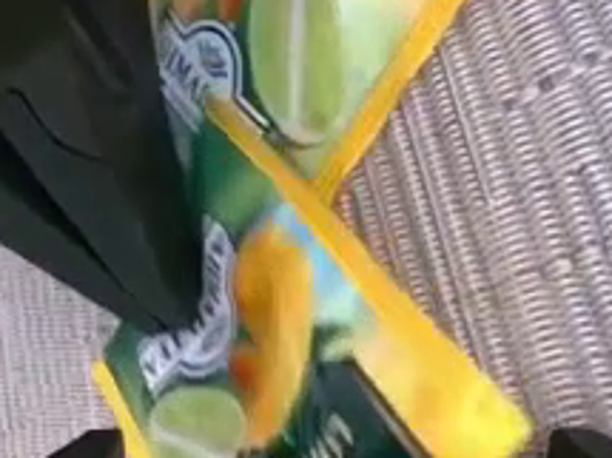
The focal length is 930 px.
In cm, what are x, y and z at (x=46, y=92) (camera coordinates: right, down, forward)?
(-3.5, -1.8, 12.5)

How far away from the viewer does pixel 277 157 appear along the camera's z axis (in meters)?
0.137

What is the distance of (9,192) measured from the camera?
13.3cm

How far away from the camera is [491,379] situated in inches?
4.36

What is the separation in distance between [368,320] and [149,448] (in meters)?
0.049

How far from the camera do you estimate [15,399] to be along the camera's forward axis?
0.179 m

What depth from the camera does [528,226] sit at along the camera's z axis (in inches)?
4.38

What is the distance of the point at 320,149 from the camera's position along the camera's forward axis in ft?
0.436

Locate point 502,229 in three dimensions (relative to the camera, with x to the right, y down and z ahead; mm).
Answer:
(24, 0, 113)

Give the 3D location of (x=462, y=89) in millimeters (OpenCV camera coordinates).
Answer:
(20, -17, 120)

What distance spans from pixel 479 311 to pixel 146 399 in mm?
61

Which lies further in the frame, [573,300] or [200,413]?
[200,413]

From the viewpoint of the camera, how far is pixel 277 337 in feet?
0.422

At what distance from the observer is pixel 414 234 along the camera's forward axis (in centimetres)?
12.2

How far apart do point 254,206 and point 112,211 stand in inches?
0.83

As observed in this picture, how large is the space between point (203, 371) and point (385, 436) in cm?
3.8

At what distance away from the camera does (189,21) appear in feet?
0.501

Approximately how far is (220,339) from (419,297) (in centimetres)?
3.5

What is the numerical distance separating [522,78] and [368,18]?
0.025 metres
